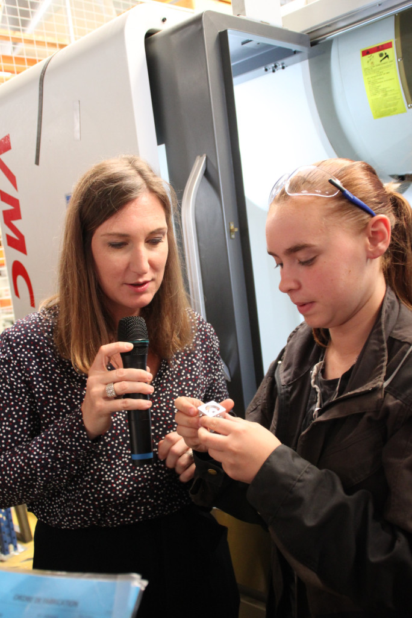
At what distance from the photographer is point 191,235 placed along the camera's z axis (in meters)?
1.53

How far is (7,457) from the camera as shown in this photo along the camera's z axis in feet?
3.61

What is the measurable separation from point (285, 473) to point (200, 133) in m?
1.05

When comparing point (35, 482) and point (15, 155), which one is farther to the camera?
point (15, 155)

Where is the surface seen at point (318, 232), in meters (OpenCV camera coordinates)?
(0.20, -0.14, 0.97)

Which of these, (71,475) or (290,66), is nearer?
(71,475)

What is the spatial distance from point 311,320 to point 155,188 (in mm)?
516

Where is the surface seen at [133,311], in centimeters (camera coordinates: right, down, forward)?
(-18, 1, 134)

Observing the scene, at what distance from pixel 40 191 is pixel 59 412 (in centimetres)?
108

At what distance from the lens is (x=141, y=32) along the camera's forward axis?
1.62m

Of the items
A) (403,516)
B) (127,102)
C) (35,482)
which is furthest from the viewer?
(127,102)

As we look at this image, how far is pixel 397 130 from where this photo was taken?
1.79 meters

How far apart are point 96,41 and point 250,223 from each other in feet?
2.52

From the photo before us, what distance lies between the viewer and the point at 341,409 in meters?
0.94

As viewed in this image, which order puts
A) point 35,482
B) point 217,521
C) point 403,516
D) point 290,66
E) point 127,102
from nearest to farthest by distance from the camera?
point 403,516 → point 35,482 → point 217,521 → point 127,102 → point 290,66

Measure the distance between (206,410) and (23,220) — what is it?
139 centimetres

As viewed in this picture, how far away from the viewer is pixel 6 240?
88.1 inches

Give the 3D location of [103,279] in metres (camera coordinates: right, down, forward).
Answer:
(-0.23, -0.07, 1.24)

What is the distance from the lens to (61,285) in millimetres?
1275

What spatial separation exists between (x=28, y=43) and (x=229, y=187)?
1367 mm

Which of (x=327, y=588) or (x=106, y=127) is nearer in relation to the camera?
(x=327, y=588)

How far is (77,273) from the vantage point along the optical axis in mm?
1231

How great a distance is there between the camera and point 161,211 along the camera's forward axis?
1.27 m
